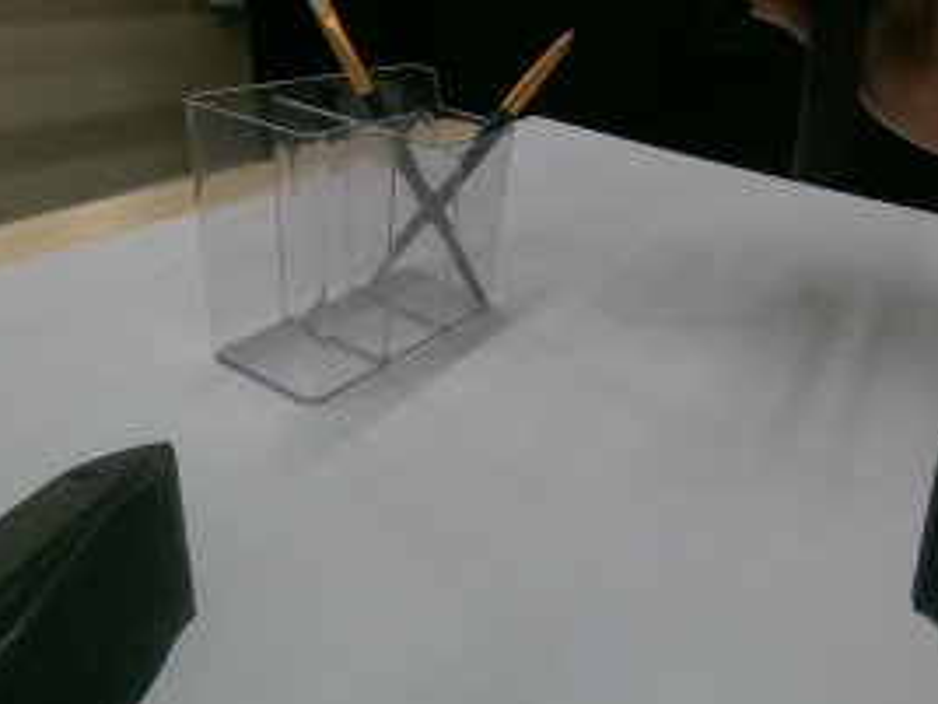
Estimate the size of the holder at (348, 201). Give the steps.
Physical size ≈ 12.2 cm
Opposite edges: (341, 77), (377, 369)
Size in the image = √((377 − 341)² + (369 − 77)²) = 294 px
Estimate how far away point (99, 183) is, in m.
1.556
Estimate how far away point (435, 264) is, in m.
0.319
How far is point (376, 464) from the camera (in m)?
0.264
